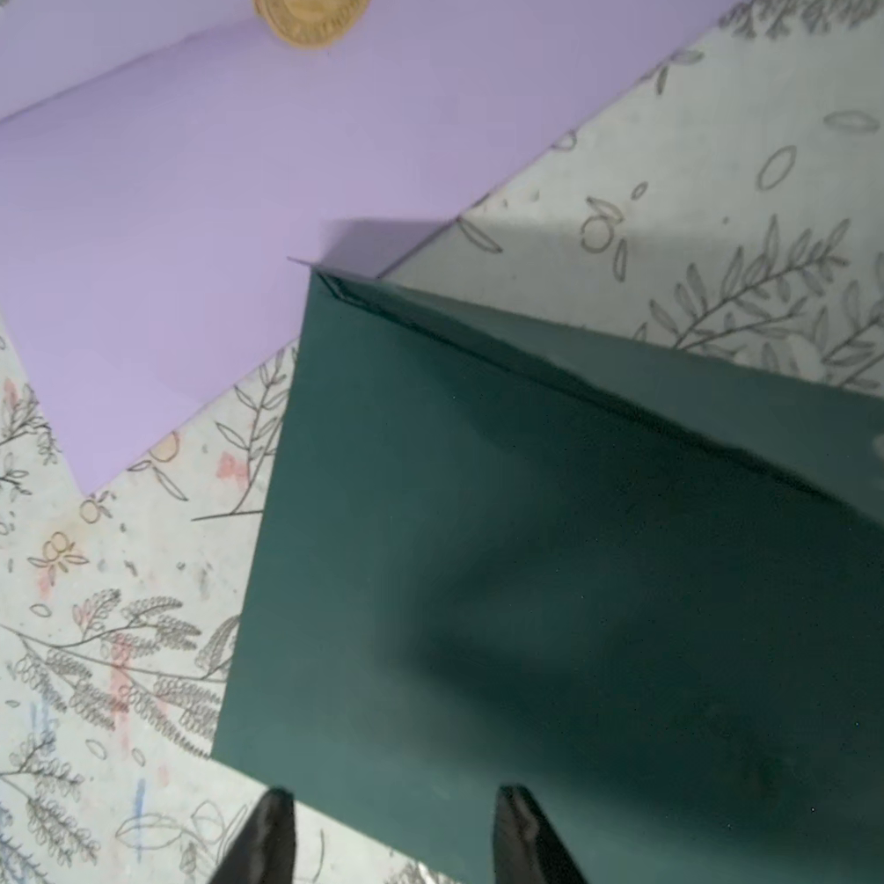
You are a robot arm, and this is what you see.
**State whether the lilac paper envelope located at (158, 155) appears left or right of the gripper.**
Left

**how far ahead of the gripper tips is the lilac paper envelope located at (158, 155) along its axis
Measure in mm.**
92 millimeters

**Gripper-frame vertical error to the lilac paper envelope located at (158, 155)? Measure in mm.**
Up 90 millimeters

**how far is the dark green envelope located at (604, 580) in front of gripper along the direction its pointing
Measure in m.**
0.030 meters

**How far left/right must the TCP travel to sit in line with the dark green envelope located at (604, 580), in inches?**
Right 1.5 inches

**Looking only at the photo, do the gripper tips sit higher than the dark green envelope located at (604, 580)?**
No

